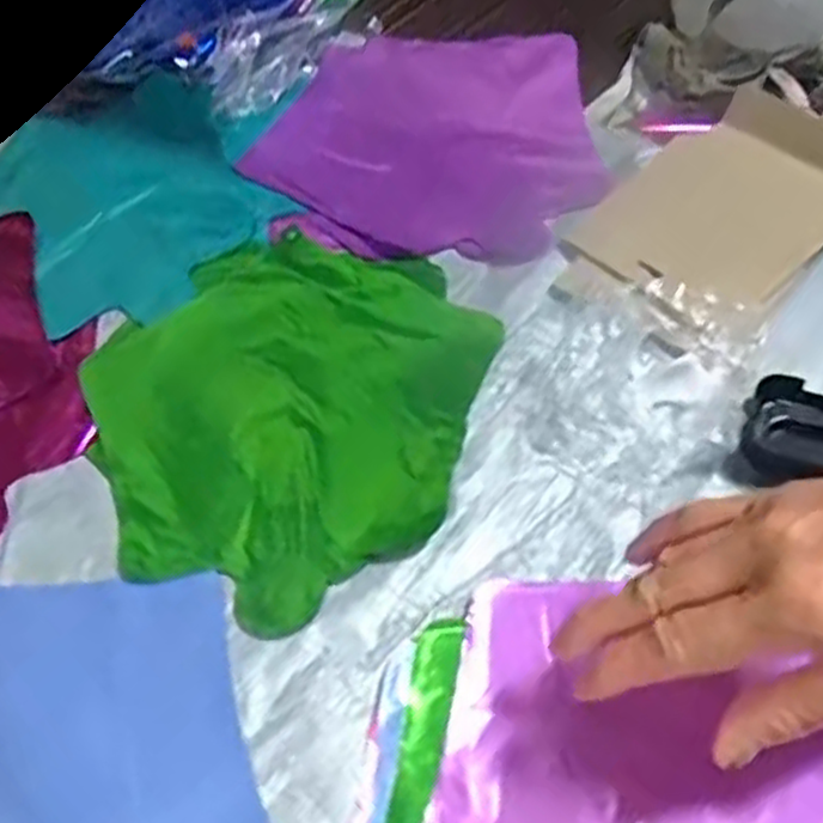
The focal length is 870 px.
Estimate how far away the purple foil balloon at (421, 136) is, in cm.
61.5
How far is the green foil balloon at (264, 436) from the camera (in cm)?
49.2
